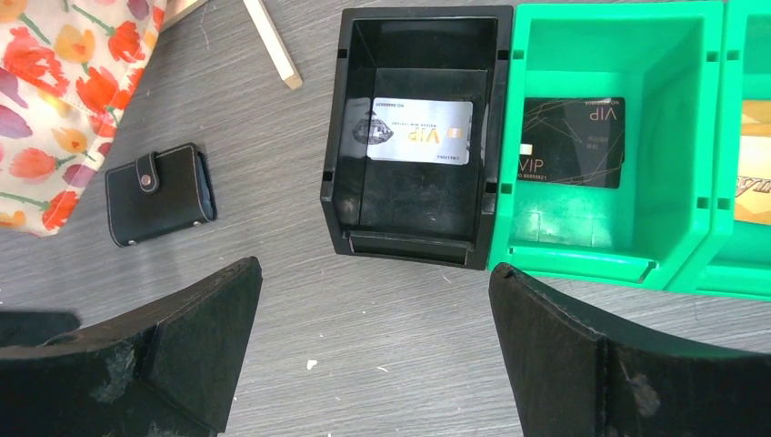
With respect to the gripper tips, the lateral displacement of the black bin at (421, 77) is 39 mm right.
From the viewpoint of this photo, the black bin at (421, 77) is 344 mm away.
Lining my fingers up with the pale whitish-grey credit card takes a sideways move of 37 mm right.
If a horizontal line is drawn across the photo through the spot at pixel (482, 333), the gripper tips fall above it.
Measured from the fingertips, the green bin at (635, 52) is 272 mm away.
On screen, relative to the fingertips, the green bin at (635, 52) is higher.
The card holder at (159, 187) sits 308 mm from the gripper's fingertips.
